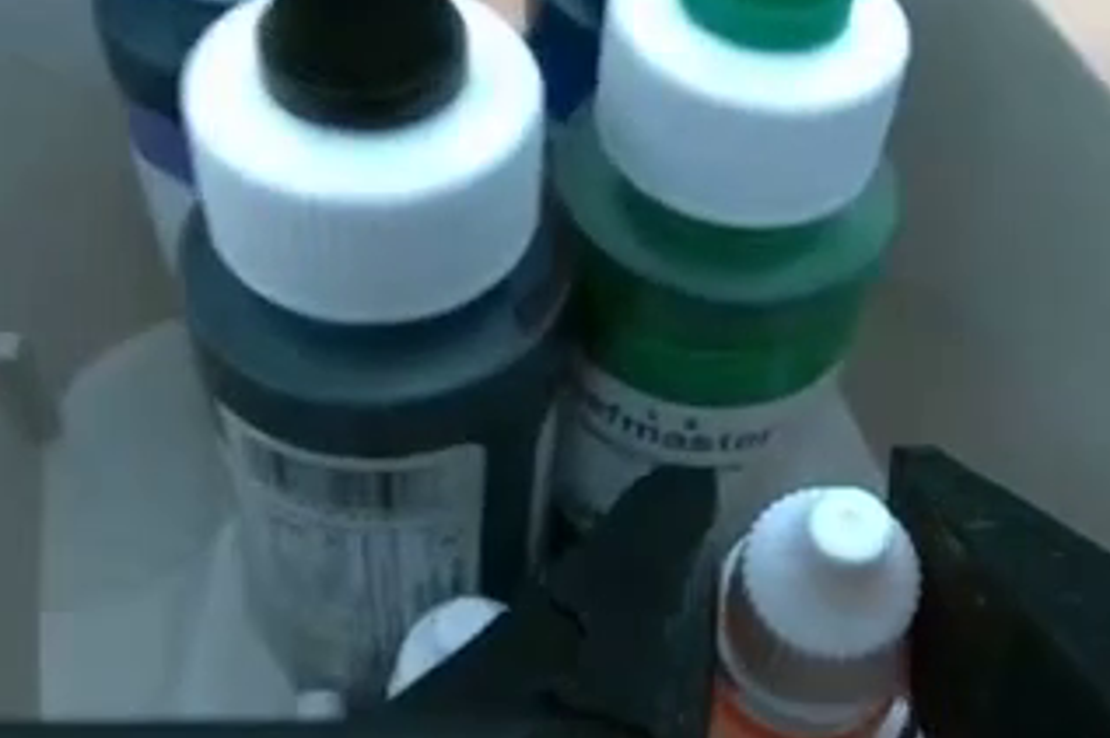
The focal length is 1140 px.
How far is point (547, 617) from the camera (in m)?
0.071
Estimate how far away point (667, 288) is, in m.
0.105
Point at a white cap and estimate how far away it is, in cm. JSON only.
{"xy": [740, 127], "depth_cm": 9.6}
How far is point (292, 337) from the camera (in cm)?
9.2
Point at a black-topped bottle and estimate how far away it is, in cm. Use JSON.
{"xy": [376, 278], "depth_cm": 8.7}
